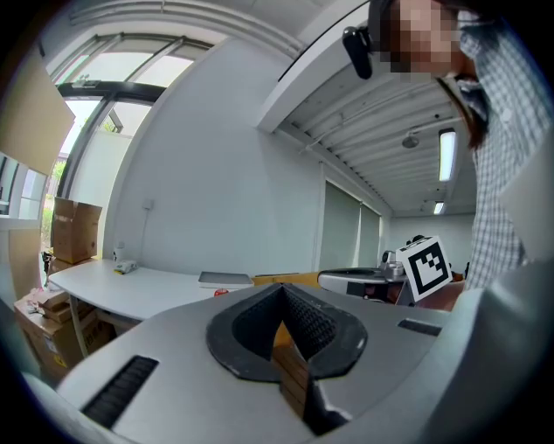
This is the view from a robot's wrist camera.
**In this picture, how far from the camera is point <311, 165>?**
About 1.808 meters.

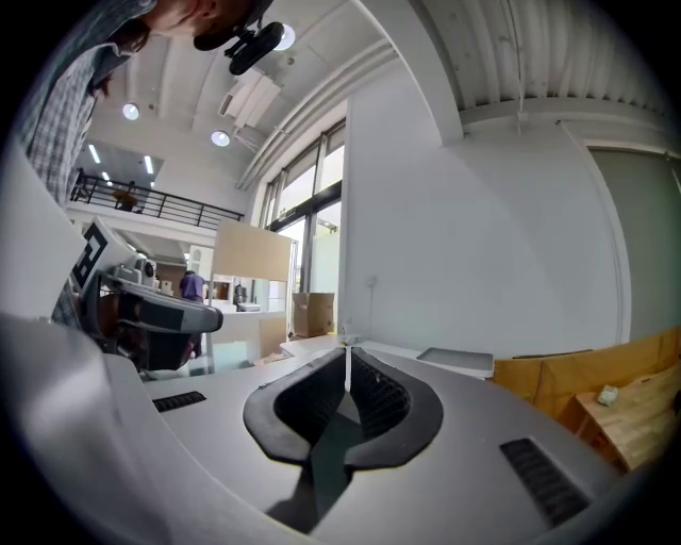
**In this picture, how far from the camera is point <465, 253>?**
About 0.932 meters.

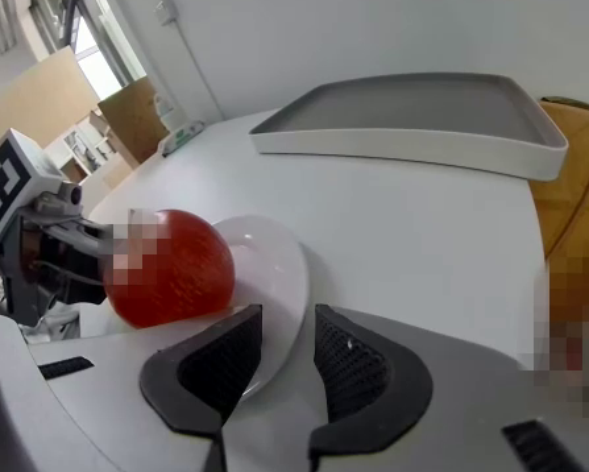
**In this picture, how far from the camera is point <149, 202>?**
About 0.354 meters.

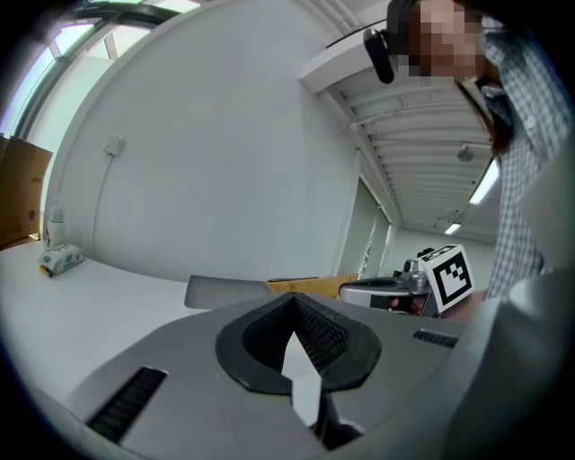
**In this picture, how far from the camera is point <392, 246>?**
About 3.979 meters.

